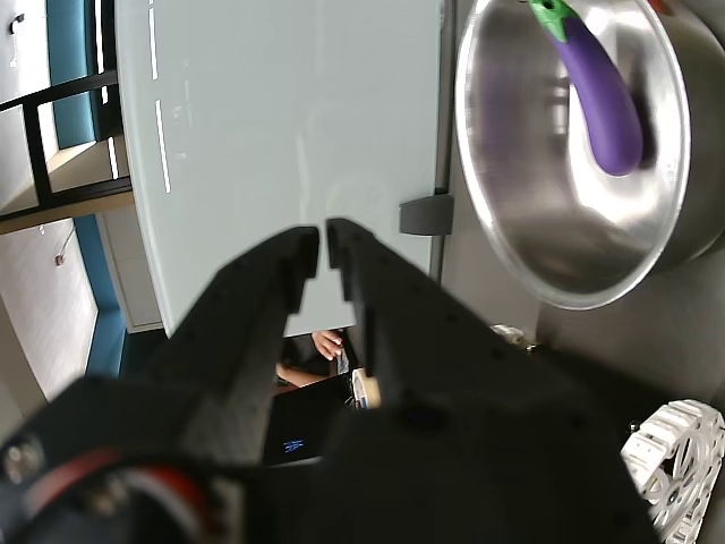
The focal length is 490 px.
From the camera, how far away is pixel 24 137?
9.982 ft

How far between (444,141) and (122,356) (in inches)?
166.43

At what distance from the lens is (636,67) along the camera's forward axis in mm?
263

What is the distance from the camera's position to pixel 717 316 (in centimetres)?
23.5

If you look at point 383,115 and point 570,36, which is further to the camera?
point 383,115

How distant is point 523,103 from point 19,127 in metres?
3.97

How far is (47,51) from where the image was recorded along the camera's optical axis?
335.5cm

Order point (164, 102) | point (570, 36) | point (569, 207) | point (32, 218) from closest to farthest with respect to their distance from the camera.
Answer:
point (570, 36), point (569, 207), point (164, 102), point (32, 218)

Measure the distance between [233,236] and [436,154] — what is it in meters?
0.27

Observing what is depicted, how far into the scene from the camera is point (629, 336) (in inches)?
12.77

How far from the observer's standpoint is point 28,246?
10.472ft

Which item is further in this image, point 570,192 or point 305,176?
point 305,176

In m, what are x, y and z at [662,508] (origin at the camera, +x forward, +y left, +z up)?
(0.216, -0.192, -0.144)

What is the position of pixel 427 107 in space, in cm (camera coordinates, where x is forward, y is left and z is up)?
(56.3, -9.3, 20.5)

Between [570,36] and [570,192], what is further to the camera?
[570,192]

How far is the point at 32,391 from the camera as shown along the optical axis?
118.33 inches

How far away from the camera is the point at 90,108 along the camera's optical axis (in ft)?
12.20

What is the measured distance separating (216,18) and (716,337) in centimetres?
54.6

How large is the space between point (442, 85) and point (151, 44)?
348 millimetres

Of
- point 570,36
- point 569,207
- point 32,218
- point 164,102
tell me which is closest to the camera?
point 570,36

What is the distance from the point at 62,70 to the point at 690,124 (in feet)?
15.64

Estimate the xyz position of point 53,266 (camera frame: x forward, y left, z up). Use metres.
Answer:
(3.530, 2.535, 0.072)

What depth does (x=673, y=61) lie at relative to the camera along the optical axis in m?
0.14
